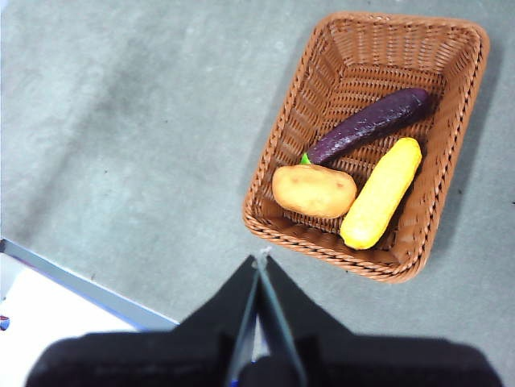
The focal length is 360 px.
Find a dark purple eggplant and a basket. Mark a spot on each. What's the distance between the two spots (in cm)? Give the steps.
Dark purple eggplant: at (403, 106), depth ≈ 39.5 cm
Basket: at (362, 56), depth ≈ 46.6 cm
Gap in the image plane ≈ 8.5 cm
Depth gap = 46.6 − 39.5 = 7.1 cm
Distance = √(gap in the image plane² + depth gap²) = √(8.5² + 7.1²) = 11.1 cm
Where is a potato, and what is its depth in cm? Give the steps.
Position in the image: (311, 189)
Opposite edges: (272, 182), (354, 198)
Span in pixels = √((354 − 272)² + (198 − 182)²) = 84 px
True span ≈ 8.9 cm
Distance = focal length × true span ÷ span in pixels = 360 × 8.9 ÷ 84 = 38.1 cm
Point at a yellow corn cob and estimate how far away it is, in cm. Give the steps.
Position in the image: (365, 222)
Opposite edges: (352, 246), (413, 139)
Span in pixels = √((413 − 352)² + (246 − 139)²) = 123 px
True span ≈ 13.3 cm
Distance = focal length × true span ÷ span in pixels = 360 × 13.3 ÷ 123 = 38.9 cm
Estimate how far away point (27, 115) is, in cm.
64.6
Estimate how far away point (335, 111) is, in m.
0.464
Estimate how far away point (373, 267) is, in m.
0.341
